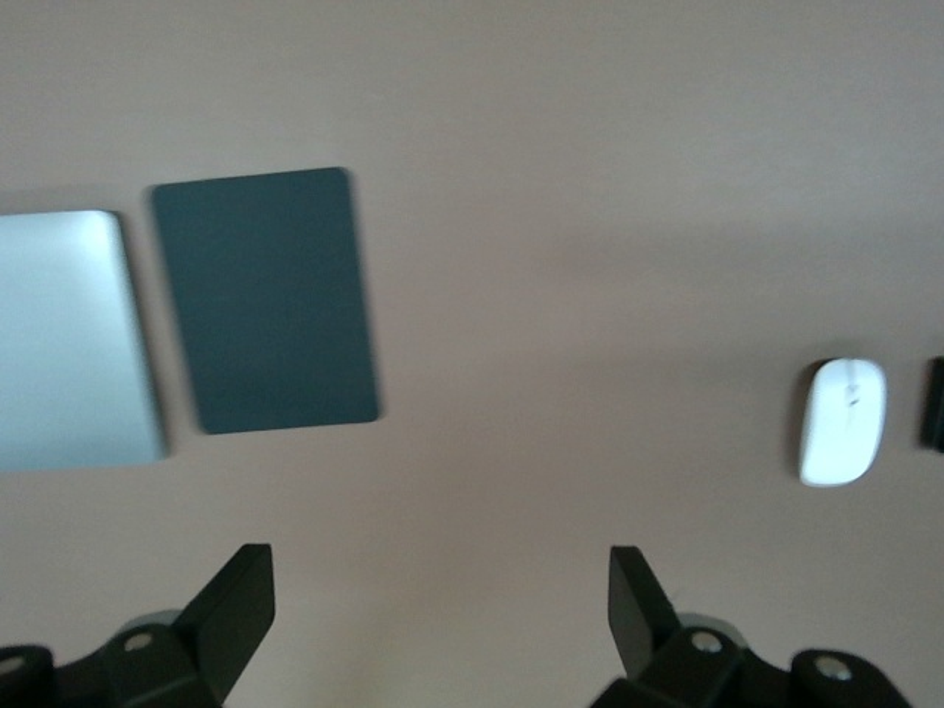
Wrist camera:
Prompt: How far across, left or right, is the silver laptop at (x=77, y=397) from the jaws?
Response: Something like 322 mm to the left.

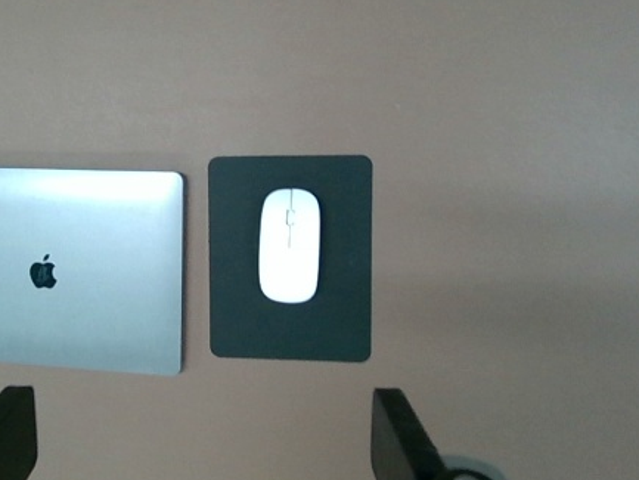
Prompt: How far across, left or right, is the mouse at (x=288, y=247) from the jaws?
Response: Something like 59 mm to the right.

